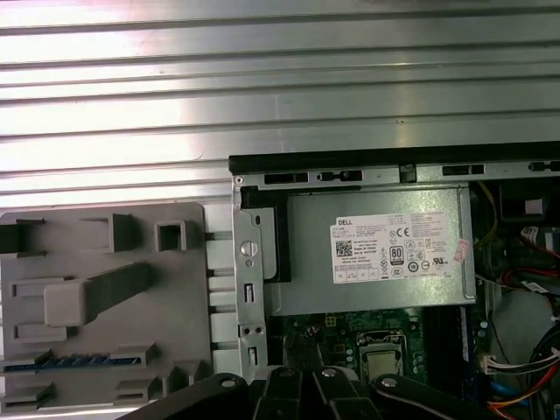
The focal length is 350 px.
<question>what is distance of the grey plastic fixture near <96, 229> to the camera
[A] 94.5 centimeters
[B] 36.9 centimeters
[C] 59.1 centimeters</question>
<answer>[B]</answer>
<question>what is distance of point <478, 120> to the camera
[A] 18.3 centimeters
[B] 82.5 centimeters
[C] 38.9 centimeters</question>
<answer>[C]</answer>
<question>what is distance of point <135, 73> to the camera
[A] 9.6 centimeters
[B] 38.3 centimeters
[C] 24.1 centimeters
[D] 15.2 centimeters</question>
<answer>[B]</answer>
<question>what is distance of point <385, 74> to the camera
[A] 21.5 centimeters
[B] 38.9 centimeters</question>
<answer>[B]</answer>
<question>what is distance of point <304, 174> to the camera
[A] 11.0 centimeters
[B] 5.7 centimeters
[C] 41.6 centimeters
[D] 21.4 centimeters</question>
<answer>[D]</answer>
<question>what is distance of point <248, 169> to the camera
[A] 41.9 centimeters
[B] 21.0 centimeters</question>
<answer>[B]</answer>
